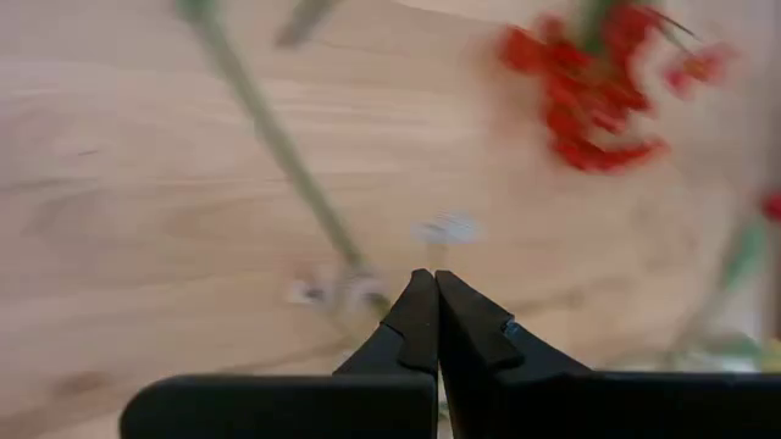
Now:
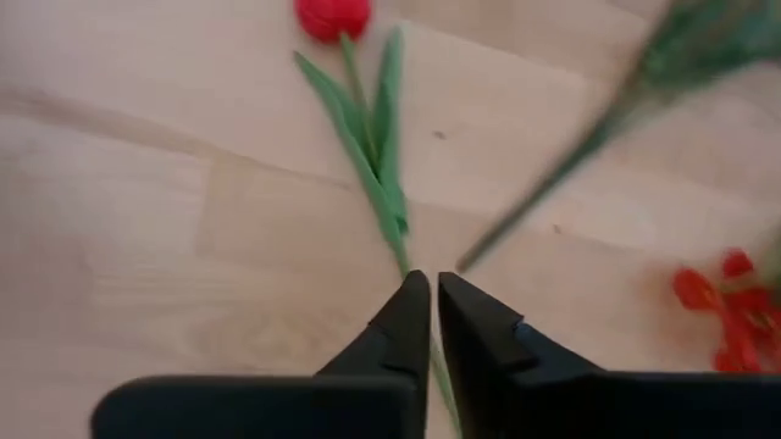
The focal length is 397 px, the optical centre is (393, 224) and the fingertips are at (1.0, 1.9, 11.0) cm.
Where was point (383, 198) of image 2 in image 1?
out of view
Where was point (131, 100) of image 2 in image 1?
out of view
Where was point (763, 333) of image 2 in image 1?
[581, 84]
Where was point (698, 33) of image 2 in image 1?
out of view
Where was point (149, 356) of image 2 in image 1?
out of view
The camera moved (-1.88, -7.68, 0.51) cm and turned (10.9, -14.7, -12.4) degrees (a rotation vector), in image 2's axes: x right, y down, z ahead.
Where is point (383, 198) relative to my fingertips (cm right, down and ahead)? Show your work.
Match in image 1: out of view, so can't triangulate
Estimated depth: about 19.3 cm
Right of the camera = (x - centre x) * depth / focal length = (383 - 393) * 19.3 / 397 = -0.5 cm
Down from the camera = (y - centre y) * depth / focal length = (198 - 224) * 19.3 / 397 = -1.3 cm
From the fingertips = (right, down, depth) - fingertips = (-0.5, -1.3, 19.3) - (1.0, 1.9, 11.0) = (-1.5, -3.2, 8.3) cm
If I closed now, would that point be between the fingertips? no
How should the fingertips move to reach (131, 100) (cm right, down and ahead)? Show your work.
Match in image 1: out of view, so can't triangulate
Estimated depth: about 17.8 cm
Right of the camera: about -11.9 cm
Down from the camera: about -5.6 cm
From the fingertips = (right, down, depth) - fingertips = (-11.9, -5.6, 17.8) - (1.0, 1.9, 11.0) = (-12.9, -7.5, 6.8) cm
If I closed now, would that point be between the fingertips? no
